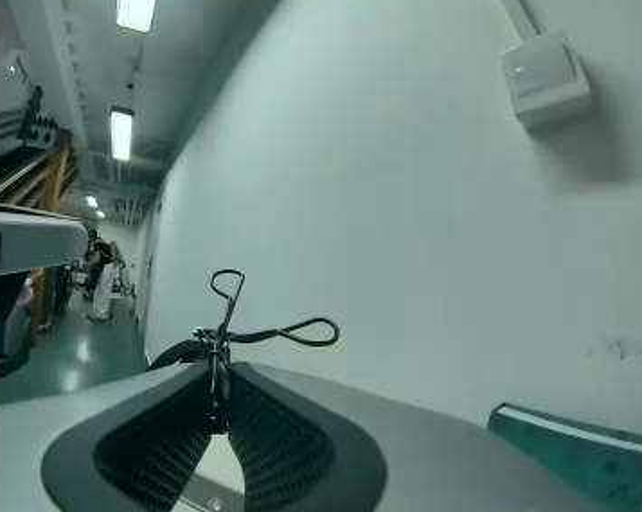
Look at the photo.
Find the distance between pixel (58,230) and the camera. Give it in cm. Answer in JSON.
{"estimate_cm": 10.1}
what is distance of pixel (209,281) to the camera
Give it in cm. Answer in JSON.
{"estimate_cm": 103.9}
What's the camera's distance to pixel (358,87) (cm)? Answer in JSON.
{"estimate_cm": 48.6}
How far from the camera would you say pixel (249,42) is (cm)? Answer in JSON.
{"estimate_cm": 100.8}
